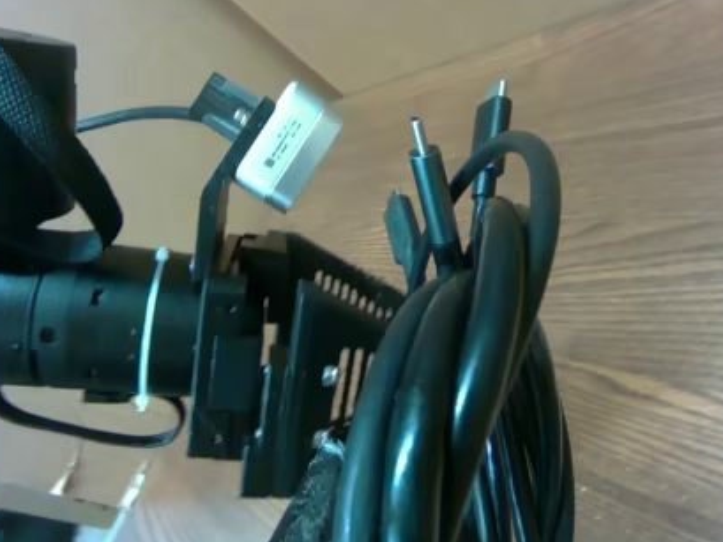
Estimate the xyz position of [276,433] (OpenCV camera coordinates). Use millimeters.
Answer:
(-25, 49, 173)

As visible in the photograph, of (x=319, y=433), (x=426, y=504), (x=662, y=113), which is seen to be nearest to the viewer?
(x=426, y=504)

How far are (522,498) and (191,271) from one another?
0.450ft

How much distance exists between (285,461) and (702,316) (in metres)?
0.312

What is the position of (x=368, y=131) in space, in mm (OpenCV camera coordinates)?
(12, -211, 866)

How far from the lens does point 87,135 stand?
2.844 feet

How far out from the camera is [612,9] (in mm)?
571

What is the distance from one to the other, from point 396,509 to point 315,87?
1.034 meters

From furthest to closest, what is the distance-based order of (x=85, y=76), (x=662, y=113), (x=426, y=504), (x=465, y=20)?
(x=85, y=76) > (x=465, y=20) > (x=662, y=113) > (x=426, y=504)

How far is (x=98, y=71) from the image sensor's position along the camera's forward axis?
871 millimetres

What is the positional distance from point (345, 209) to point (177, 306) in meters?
0.612

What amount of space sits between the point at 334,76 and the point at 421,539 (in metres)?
0.977

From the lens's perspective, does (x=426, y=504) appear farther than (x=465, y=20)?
No

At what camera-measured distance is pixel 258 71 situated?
3.258 feet

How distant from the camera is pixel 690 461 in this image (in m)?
0.331

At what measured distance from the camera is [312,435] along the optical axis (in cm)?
17.7

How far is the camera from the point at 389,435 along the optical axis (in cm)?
7.3

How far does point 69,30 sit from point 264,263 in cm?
80.9

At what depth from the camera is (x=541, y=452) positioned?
0.117 metres

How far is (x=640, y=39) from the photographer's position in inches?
20.49

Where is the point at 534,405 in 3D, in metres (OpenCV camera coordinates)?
(0.036, 0.027, 0.116)

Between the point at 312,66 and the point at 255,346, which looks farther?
the point at 312,66

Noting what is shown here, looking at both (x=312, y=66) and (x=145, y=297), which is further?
(x=312, y=66)
